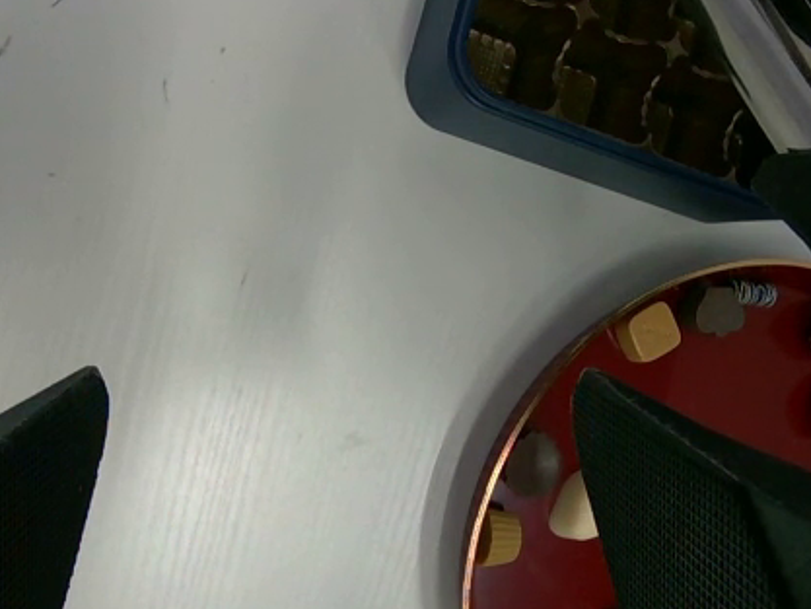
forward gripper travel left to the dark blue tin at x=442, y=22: 18.8 centimetres.
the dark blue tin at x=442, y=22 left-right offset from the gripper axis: Right by 3.8 centimetres.
